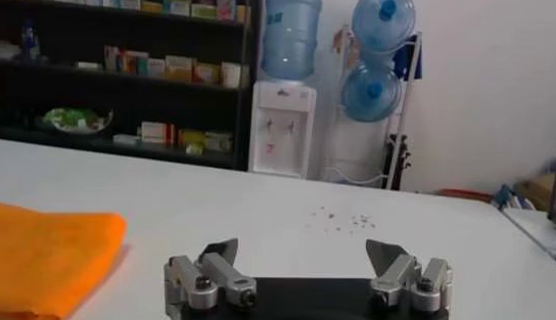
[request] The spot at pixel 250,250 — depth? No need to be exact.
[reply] 0.4 metres.
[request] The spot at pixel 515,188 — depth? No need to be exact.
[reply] 2.0 metres.
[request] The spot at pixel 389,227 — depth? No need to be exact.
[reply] 0.5 metres.
